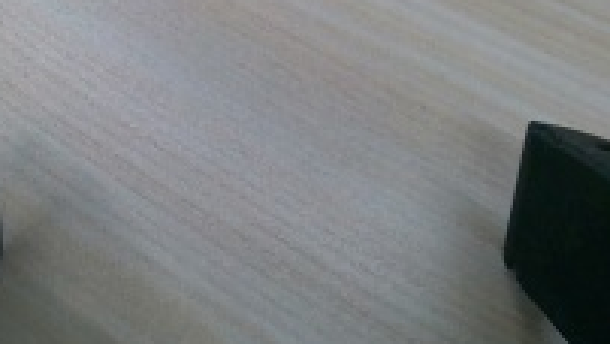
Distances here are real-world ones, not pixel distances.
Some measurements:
The vector from the spot at (249, 104) to the spot at (466, 167) has a length of 1.5in.
The camera sees the spot at (466, 167) at a depth of 4.7in.
The spot at (40, 185) lies at roughly 4.1in from the camera.
From the viewpoint of this photo, the spot at (490, 134) is 4.8in away.
A straight line from the spot at (261, 49) to the spot at (161, 164) would be 1.1in long.
The z-distance from the camera to the spot at (261, 49) is 4.8in.
The spot at (64, 230) sits 4.0in from the camera.
